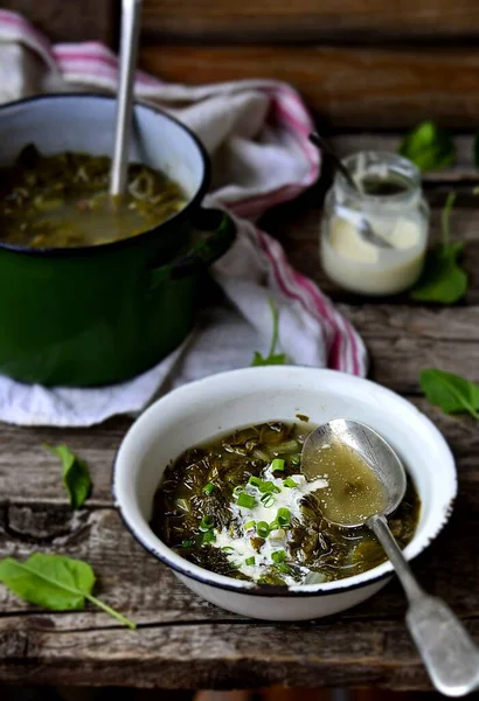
Input: Width of the jar of sour cream at column 381, row 217 greater than 5 inches?
1. No
2. Yes
Output: 1
Input: Depth-wise, which is further back, the white enamel bowl at column 265, row 405 or the green leaf at column 443, row 268?
1. the white enamel bowl
2. the green leaf
Output: 2
Input: From this photo, how wide is the white enamel bowl at column 265, row 405?
1. 1.7 inches
2. 6.6 inches
3. 3.4 inches
Output: 2
Input: Length of the straight line joining the green leaf at column 443, row 268 and the white enamel bowl at column 265, row 405?
1. 16.2 inches
2. 4.1 inches
3. 2.1 inches
4. 8.1 inches
Output: 4
